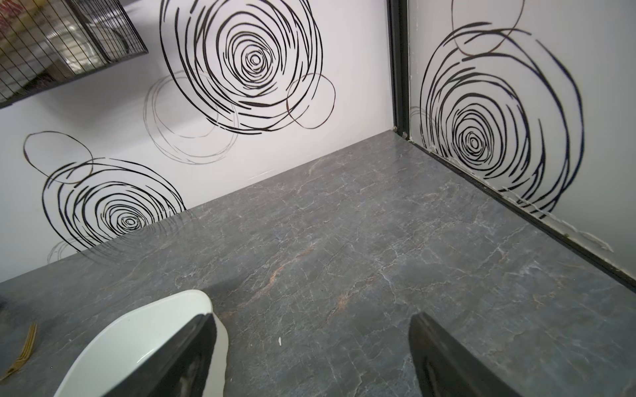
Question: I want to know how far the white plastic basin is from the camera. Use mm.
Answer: 276

